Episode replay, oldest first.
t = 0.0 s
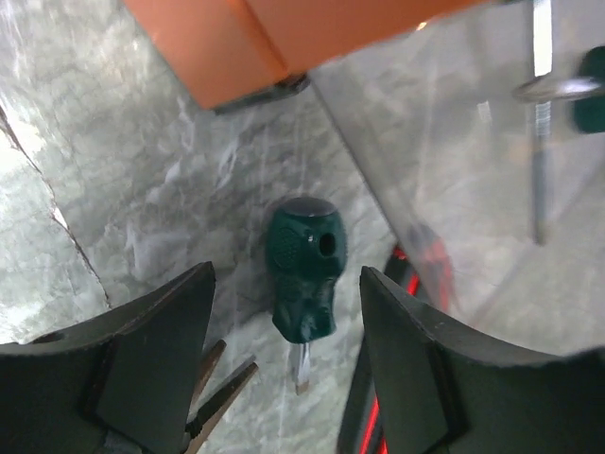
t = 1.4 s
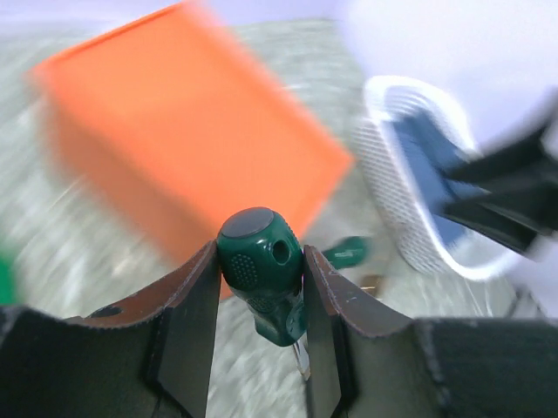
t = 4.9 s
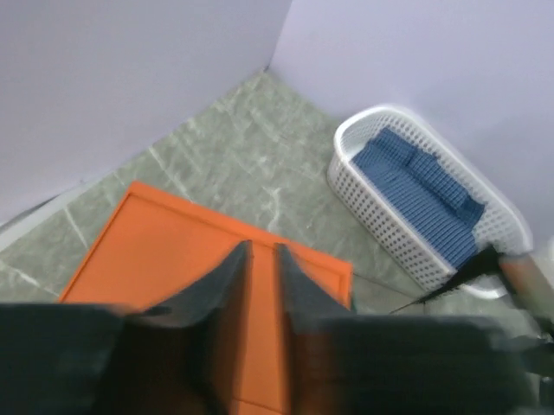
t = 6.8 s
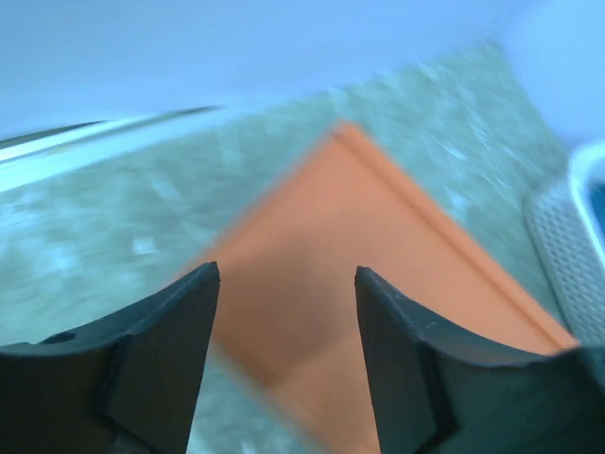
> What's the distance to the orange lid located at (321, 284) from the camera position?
207mm
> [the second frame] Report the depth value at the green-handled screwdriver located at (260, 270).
131mm
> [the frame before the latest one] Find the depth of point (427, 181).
623mm
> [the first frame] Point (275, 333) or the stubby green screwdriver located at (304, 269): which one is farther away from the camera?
point (275, 333)
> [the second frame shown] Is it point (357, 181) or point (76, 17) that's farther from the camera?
point (357, 181)
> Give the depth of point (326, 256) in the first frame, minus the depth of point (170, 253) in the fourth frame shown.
-184mm
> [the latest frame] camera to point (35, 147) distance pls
322mm
